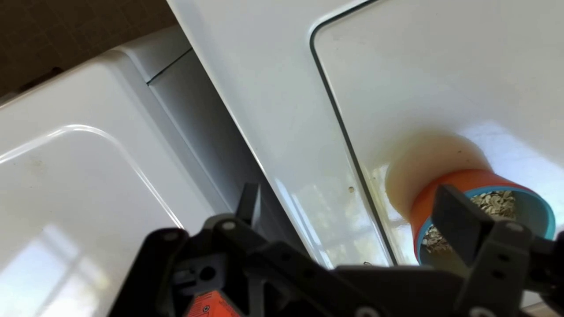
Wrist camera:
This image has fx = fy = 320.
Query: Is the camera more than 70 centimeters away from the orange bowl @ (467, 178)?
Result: no
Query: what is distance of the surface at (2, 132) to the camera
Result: ~27.6 centimeters
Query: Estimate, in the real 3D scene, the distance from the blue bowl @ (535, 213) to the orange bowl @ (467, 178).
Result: ~6.9 centimeters
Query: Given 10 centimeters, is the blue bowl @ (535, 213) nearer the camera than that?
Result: no
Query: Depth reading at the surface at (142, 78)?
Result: ~29.5 centimeters
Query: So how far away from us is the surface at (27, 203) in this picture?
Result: ~31.0 centimeters
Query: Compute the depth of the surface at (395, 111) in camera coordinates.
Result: ~28.7 centimeters
